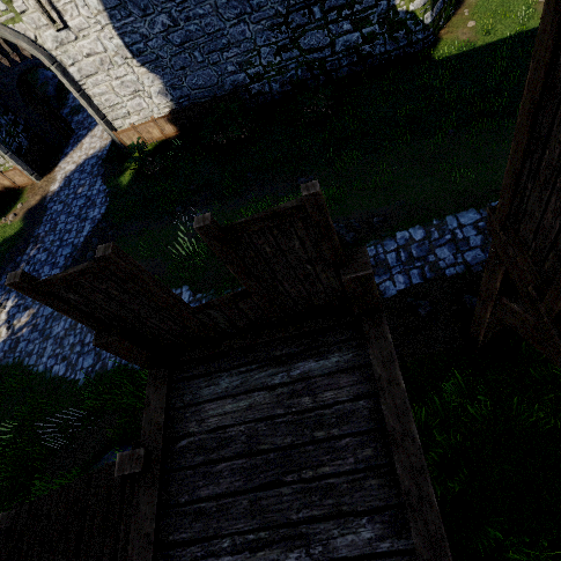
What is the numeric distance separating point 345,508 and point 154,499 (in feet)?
7.18

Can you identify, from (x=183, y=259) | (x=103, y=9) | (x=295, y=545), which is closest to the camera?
(x=295, y=545)

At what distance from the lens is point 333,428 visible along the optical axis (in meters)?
4.21

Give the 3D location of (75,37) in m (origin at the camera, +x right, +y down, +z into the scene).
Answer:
(-7.53, -9.07, 14.23)

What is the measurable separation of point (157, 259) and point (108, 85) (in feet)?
27.9

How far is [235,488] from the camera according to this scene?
14.0ft

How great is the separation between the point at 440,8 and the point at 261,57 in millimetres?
7721

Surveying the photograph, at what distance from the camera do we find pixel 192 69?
15.4 metres

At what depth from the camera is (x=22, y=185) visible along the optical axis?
64.6 feet

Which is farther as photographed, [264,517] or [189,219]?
[189,219]

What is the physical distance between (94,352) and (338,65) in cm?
1453

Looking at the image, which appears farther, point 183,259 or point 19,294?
point 19,294

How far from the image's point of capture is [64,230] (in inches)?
657

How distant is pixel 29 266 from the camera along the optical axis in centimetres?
1619

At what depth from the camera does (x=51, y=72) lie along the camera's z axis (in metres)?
24.2

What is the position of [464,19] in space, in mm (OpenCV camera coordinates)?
(8125, -11521, 15213)

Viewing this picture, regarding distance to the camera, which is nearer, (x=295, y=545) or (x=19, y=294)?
(x=295, y=545)

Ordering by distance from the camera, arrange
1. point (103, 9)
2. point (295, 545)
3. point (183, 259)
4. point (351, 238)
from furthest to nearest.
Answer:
point (103, 9)
point (183, 259)
point (351, 238)
point (295, 545)

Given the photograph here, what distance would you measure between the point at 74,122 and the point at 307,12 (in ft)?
48.5

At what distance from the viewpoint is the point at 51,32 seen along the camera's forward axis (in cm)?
1407

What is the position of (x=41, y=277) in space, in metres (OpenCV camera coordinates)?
(-9.37, -0.18, 15.60)

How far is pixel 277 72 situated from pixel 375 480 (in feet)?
53.3

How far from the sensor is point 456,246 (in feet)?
24.2
